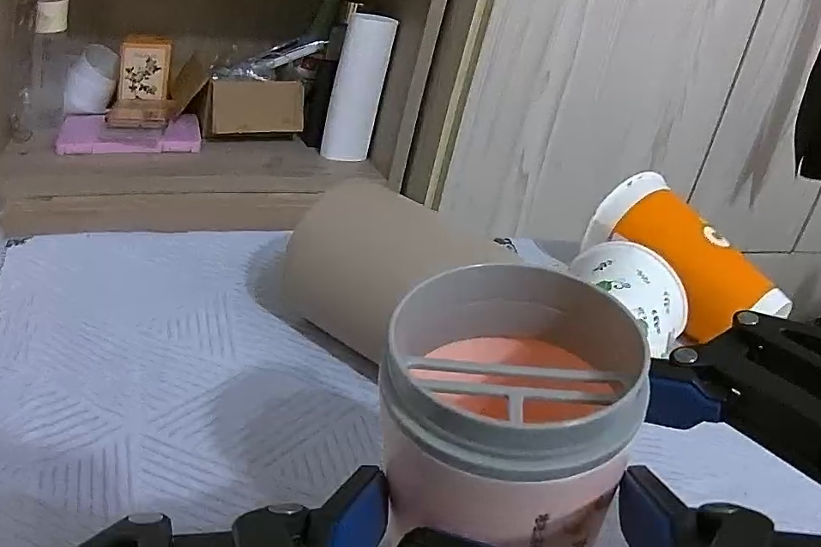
The physical width of the pink cup at pixel column 511, row 373 comes out to 0.054 m.
Comparing how far the white patterned cloth at pixel column 144, row 373 and the white paper cup at pixel column 635, row 276 are from the camera, the nearer is the white patterned cloth.
